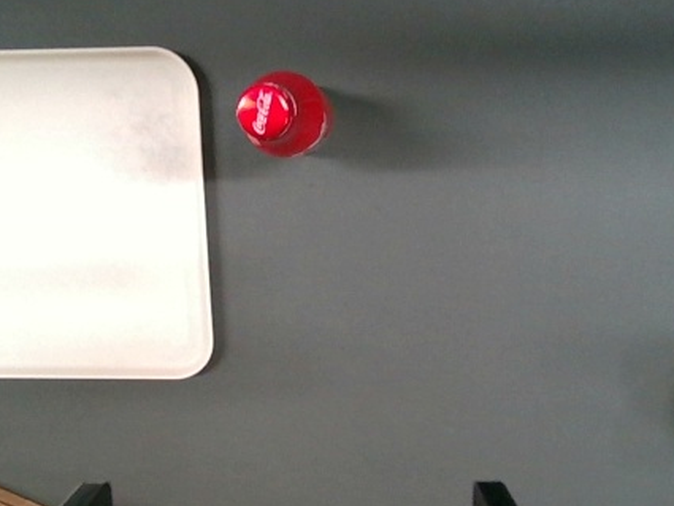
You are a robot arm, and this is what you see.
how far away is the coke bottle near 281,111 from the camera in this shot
~30.1 centimetres.
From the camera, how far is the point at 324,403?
~51.3 centimetres.
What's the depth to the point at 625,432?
~51.5 centimetres.
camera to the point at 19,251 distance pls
~49.1 centimetres.
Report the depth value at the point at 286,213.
~48.4 centimetres.
